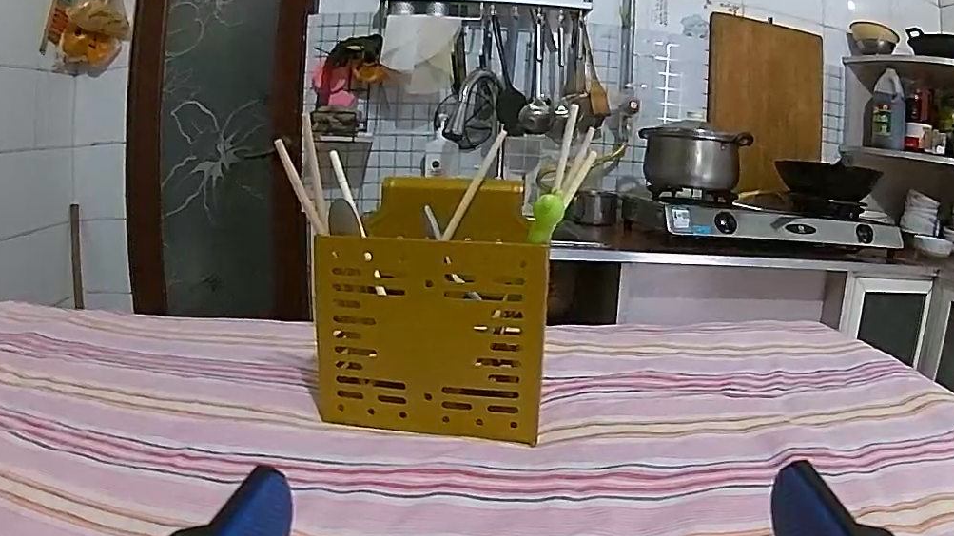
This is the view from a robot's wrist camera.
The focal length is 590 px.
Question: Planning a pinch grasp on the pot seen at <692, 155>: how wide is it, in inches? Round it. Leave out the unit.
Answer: 9

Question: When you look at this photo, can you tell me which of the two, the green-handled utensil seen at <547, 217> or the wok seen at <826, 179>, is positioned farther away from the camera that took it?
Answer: wok

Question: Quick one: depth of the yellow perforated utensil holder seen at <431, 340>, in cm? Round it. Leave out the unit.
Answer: 37

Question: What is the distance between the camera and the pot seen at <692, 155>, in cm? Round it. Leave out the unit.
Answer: 133

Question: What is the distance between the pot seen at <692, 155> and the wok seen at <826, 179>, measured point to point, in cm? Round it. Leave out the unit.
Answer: 40

